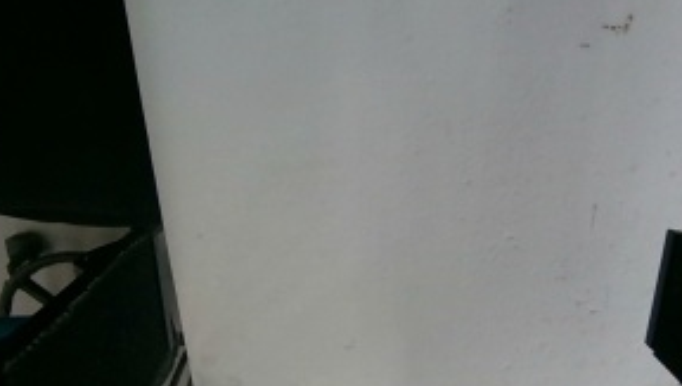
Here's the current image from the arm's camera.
Prompt: How far is the surface at (647, 306) from me, looking through this camera, in centimeters? Leave out the unit.
Response: 28.8

Prompt: So how far is the surface at (226, 245) from the surface at (600, 252), in centimeters? Leave out the unit.
Response: 20.8

Prompt: Find out if the surface at (245, 266) is farther than 10 centimetres from the camera
Response: Yep.

Prompt: I'd like the distance from the camera to the surface at (680, 226). (Unit: centimeters) Leave out the unit.
Response: 27.5

Prompt: What depth does the camera see the surface at (304, 285) at, in centimeters? Leave out the unit.
Response: 29.3

Prompt: how far between the surface at (245, 266) and the surface at (304, 285)
(Unit: centimeters) Leave out the unit.
Response: 3.5

Prompt: What's the camera's distance to the surface at (555, 114), in centimeters? Leave out the unit.
Response: 26.2

Prompt: Say the depth of the surface at (226, 245). (Unit: centimeters) Leave out the unit.
Response: 28.8

